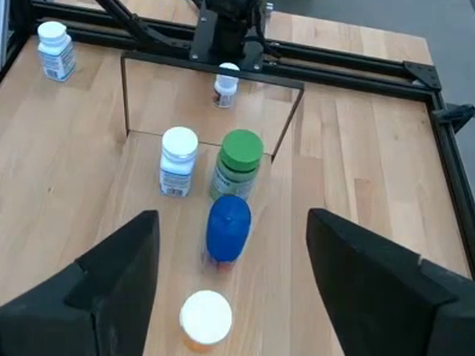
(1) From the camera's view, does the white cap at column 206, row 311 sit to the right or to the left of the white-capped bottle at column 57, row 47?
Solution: right
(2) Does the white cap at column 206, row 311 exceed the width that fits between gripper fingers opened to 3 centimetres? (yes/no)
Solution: yes
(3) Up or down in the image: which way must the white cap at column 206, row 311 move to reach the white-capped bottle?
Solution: up
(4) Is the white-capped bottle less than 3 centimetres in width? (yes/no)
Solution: no
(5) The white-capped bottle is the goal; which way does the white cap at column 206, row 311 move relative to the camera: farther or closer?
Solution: farther
